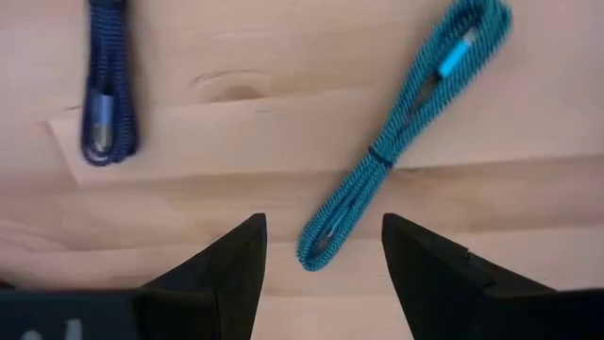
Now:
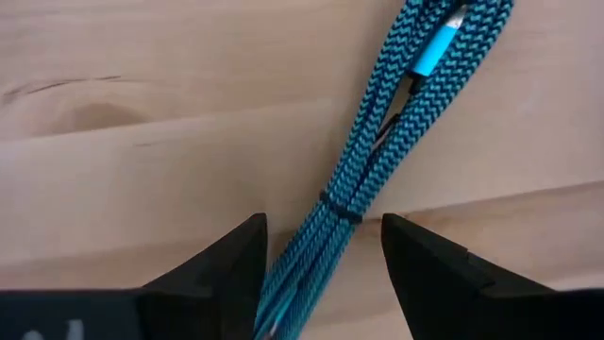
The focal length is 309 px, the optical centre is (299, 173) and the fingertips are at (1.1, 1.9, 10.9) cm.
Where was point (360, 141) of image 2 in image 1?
[397, 115]
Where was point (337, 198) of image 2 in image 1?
[378, 151]
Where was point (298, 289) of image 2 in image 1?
[349, 208]
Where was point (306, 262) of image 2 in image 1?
[356, 188]
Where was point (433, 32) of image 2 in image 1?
[453, 44]
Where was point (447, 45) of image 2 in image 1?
[462, 53]
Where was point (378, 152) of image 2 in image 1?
[408, 124]
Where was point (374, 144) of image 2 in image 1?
[405, 119]
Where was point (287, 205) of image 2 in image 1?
[347, 153]
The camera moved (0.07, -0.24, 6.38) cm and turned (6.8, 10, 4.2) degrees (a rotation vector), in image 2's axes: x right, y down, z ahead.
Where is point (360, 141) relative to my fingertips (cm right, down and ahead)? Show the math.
Same point in image 1: (397, 115)
Lens distortion: small
With the camera's turn undone = (397, 115) rotated by (-6.8, -10, -4.2) degrees = (336, 149)
Shift in x = 336 - 360 = -24 px
Pixels from centre = 336 - 299 = 37 px
Depth = (focal length * move right - pixels from centre * move ahead) / shift = (309 * 0.07 - 37 * 6.38) / (-24) = (21.63 - 236.06) / (-24) = -214.43 / (-24) = 8.9 cm
Right of the camera = (x - centre x) * depth / focal length = (360 - 299) * 8.9 / 309 = 1.8 cm
Down from the camera = (y - centre y) * depth / focal length = (141 - 173) * 8.9 / 309 = -0.9 cm
From the fingertips = (right, down, depth) - fingertips = (1.8, -0.9, 8.9) - (1.1, 1.9, 10.9) = (0.7, -2.8, -2.0) cm
Between the fingers? no
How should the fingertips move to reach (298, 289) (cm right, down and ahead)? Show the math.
Same point in image 1: (349, 208)
Lens distortion: small
With the camera's turn undone = (349, 208) rotated by (-6.8, -10, -4.2) degrees = (299, 243)
Shift in y = 243 - 289 = -46 px
Pixels from centre = 243 - 173 = 70 px
Depth = (focal length * move down - pixels from centre * move ahead) / shift = (309 * (-0.24) - 70 * 6.38) / (-46) = (-74.16 - 446.6) / (-46) = -520.76 / (-46) = 11.3 cm
Right of the camera = (x - centre x) * depth / focal length = (298 - 299) * 11.3 / 309 = 0.0 cm
Down from the camera = (y - centre y) * depth / focal length = (289 - 173) * 11.3 / 309 = 4.2 cm
From the fingertips = (right, down, depth) - fingertips = (0.0, 4.2, 11.3) - (1.1, 1.9, 10.9) = (-1.1, 2.3, 0.4) cm
Between the fingers? no
